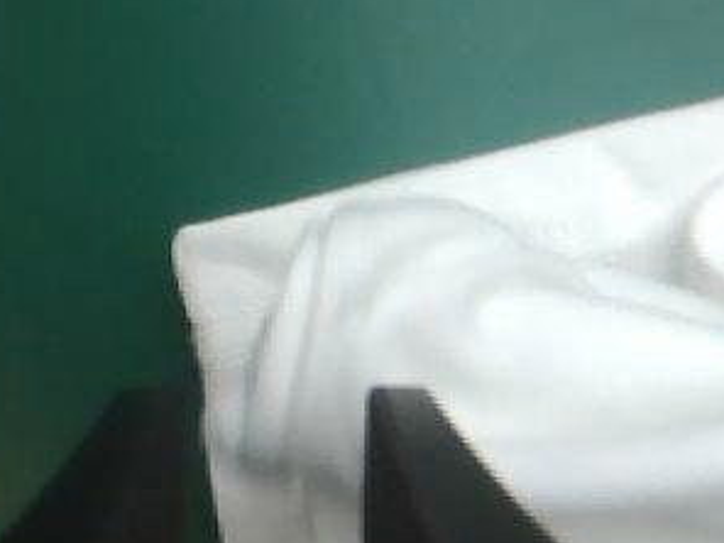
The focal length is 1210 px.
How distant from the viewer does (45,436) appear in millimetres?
205

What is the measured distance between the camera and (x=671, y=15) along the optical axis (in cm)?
20.2

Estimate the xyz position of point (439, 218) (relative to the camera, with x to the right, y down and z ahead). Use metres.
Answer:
(0.012, -0.008, 0.193)

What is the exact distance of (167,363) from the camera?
0.204 meters

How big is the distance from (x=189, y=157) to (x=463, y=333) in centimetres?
5.7

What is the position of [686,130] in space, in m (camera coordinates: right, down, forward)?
(0.052, -0.023, 0.198)

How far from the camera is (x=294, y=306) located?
190 millimetres

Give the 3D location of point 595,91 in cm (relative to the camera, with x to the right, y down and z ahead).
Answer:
(3.9, -3.0, 20.2)

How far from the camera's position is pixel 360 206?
19.6 cm

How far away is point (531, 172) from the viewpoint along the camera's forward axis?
19.9 cm

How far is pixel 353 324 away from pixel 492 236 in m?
0.026

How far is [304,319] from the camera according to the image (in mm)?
190

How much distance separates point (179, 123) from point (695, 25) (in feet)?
0.287

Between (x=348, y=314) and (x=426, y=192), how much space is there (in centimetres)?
2.7

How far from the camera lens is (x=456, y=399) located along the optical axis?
0.609 feet

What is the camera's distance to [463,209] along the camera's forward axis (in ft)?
0.641

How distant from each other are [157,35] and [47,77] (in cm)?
2.1

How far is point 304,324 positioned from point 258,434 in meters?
0.018
